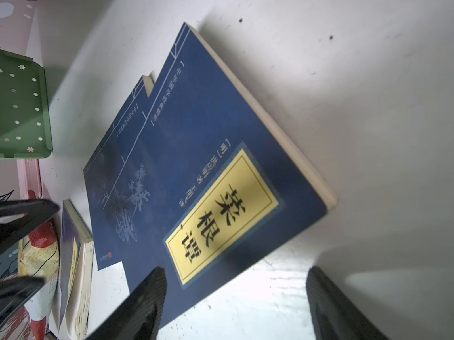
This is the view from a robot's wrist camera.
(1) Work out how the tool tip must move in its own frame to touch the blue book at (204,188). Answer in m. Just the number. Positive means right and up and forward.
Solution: [-0.019, 0.028, 0.032]
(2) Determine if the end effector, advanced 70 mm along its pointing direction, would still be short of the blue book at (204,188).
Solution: no
